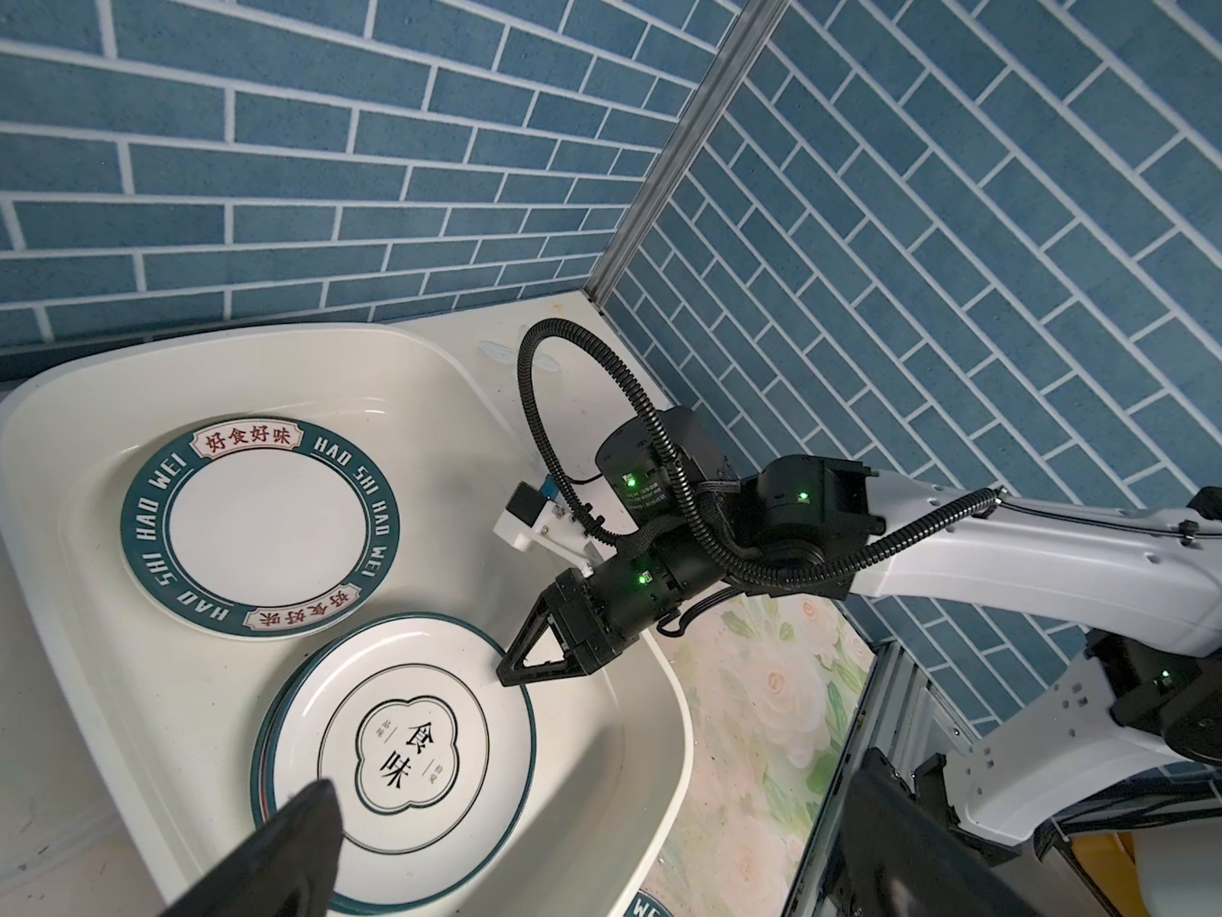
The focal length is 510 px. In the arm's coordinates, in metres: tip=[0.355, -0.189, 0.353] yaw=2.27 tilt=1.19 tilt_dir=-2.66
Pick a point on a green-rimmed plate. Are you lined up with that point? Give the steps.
Green-rimmed plate: at (263, 525)
Where the gripper would land if lowered straight down: (329, 898)
Error right in the picture ≈ -0.112 m
Error up in the picture ≈ 0.218 m
Picture right, in the arm's axes = (cos(yaw), sin(yaw)) = (cos(2.27), sin(2.27)) = (-0.644, 0.765)
Picture up, in the arm's axes = (-sin(yaw), cos(yaw)) = (-0.765, -0.644)
Move = error right * picture right + error up * picture up = -0.112 * (-0.644, 0.765) + 0.218 * (-0.765, -0.644) = (-0.095, -0.226) m
Goal = tip + move = (0.355, -0.189) + (-0.095, -0.226) = (0.260, -0.415) m
Distance to move = sqrt((-0.095)^2 + (-0.226)^2) = 0.245 m
Lined up (within 0.02 m)? 0.245 >= 0.02, so no
